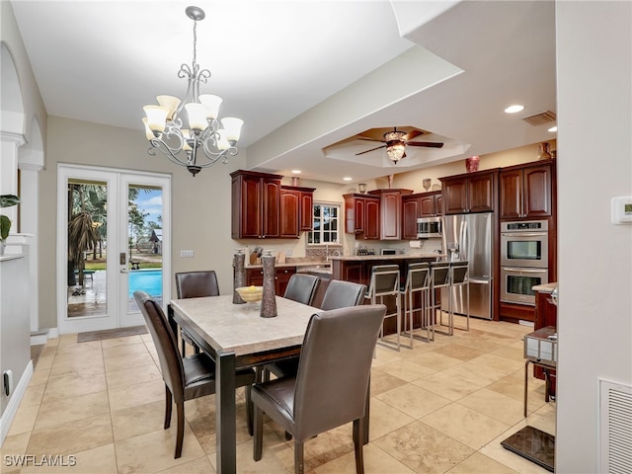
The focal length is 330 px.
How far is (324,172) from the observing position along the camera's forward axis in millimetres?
5879

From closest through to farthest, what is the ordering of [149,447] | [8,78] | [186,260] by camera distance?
[149,447]
[8,78]
[186,260]

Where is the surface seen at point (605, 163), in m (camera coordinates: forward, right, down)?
(1.33, 1.18, -0.30)

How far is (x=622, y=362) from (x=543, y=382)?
201 cm

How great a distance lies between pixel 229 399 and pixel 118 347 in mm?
3156

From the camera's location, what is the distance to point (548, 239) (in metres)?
4.68

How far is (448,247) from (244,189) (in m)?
3.66

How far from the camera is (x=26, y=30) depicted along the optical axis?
8.43ft

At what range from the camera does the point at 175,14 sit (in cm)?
237

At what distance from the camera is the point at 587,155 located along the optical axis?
138 cm

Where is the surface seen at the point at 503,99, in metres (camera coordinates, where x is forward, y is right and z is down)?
(2.89, 1.65, -1.22)

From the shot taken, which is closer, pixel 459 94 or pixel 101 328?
pixel 459 94

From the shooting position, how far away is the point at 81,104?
391 centimetres

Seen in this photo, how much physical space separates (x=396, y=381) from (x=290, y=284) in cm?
131

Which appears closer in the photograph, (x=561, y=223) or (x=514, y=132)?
(x=561, y=223)

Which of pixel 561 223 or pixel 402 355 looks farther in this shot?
pixel 402 355

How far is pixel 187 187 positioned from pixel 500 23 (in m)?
4.57

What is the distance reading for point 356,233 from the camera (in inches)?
285

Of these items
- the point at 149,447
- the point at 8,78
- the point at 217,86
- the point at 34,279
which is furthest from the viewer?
the point at 34,279

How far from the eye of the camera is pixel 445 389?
282 centimetres

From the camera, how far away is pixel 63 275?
175 inches

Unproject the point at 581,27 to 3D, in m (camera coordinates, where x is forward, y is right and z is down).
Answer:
(1.39, 1.12, -0.89)

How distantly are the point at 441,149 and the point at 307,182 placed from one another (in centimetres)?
273
